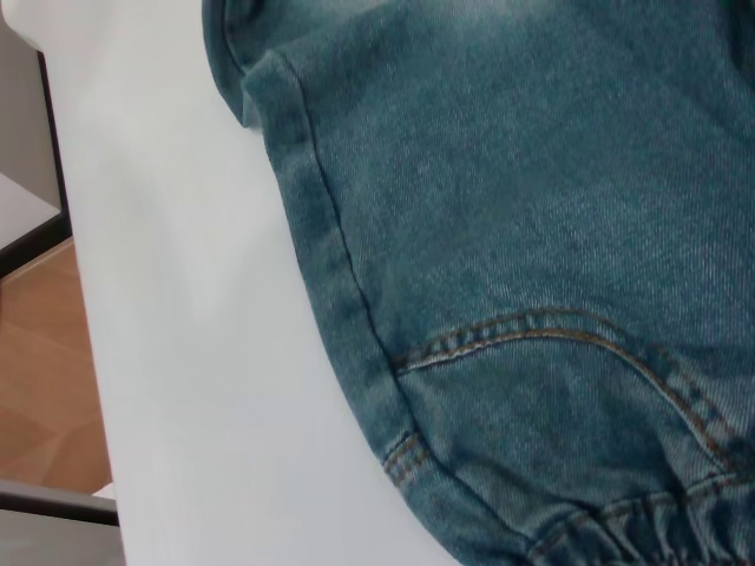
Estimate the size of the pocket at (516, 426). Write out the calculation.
Actual size ~ 8.0 cm
Edges: (433, 453), (671, 377)
Size in the image = sqrt((671 - 433)**2 + (453 - 377)**2) = 250 px
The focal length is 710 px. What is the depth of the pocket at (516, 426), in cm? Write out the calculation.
Depth = focal length * actual size / size in the image = 710 * 8.0 / 250 = 22.7 cm
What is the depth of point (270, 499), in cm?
26.3
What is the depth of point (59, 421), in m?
1.228
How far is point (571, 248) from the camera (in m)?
0.251
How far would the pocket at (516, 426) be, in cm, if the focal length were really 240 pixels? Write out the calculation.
Depth = focal length * actual size / size in the image = 240 * 8.0 / 250 = 7.7 cm
